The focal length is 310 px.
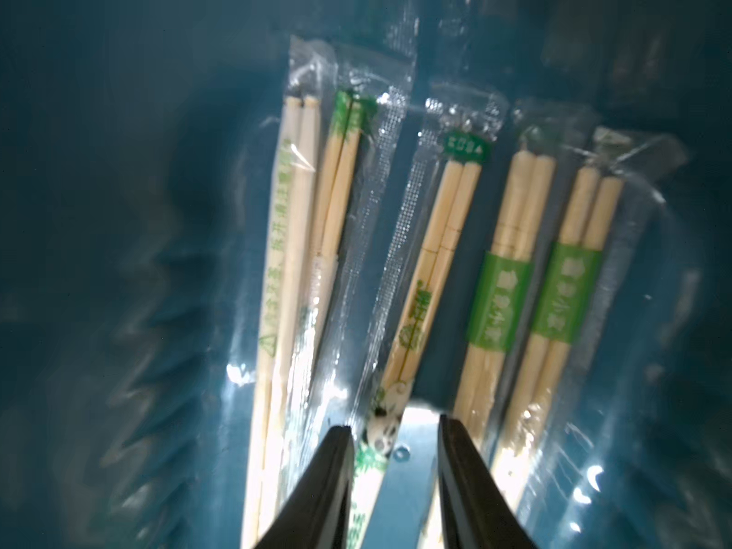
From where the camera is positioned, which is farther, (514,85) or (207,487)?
(207,487)

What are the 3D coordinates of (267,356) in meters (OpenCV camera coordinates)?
(-0.031, 0.024, 0.102)

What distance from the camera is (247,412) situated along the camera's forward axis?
4.37 inches

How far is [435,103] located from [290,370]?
8.8 cm

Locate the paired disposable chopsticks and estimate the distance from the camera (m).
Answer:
(521, 266), 0.088 m

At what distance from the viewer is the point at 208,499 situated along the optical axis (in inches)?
4.73

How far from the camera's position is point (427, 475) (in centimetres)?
10.3

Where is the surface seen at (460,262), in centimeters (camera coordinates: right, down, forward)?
(3.0, -0.3, 9.2)

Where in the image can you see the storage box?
(87,237)

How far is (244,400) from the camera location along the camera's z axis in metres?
0.11

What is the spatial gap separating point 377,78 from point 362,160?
0.02 m

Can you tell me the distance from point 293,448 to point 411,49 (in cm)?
12.2

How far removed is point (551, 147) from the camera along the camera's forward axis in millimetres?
85

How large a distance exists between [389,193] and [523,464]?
0.299 ft

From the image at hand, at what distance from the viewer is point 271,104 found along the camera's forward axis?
9.0 cm

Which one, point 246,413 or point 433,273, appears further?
point 246,413

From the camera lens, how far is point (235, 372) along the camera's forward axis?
10.9 centimetres

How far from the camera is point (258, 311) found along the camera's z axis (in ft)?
0.34
